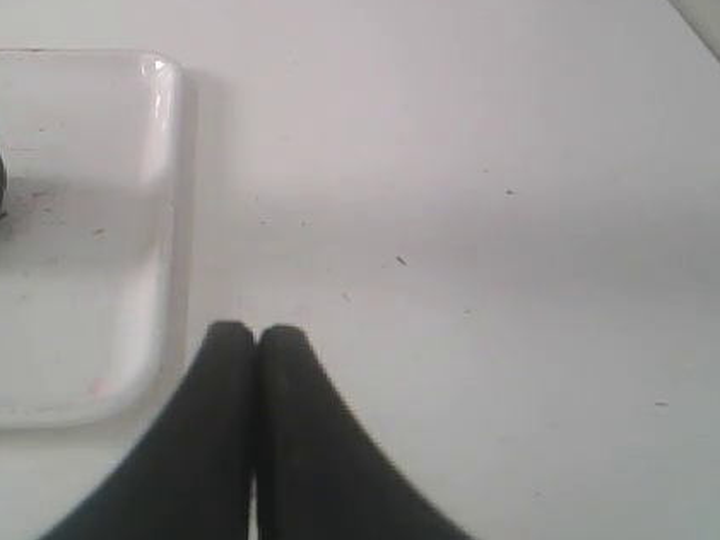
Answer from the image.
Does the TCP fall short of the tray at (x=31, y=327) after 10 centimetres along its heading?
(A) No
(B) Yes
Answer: B
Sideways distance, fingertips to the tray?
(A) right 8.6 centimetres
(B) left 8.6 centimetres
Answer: B
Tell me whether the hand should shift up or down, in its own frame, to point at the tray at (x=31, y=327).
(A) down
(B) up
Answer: A
